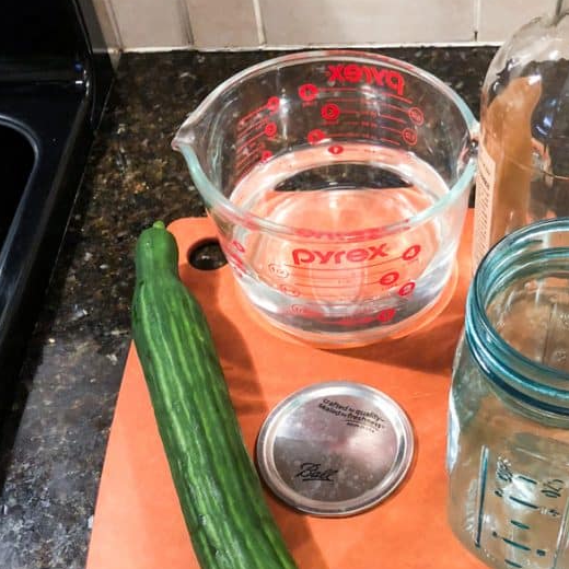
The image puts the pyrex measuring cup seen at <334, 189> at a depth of 803 millimeters.
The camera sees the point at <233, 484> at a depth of 605 millimeters.
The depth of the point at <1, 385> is 690 millimeters.
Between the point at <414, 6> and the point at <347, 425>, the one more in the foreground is the point at <347, 425>.
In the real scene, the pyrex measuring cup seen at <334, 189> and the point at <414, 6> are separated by 160 millimeters, point to point.
